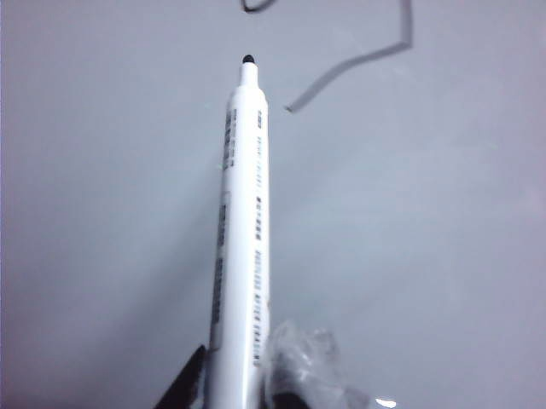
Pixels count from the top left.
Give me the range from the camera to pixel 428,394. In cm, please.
about 32.3 centimetres
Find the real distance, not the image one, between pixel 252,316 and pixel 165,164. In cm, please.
about 20.3 centimetres
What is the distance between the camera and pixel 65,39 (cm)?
about 24.6 centimetres
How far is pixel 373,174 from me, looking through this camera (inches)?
about 9.5 inches
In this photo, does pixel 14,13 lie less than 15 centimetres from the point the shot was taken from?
nope
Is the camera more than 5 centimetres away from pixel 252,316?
yep
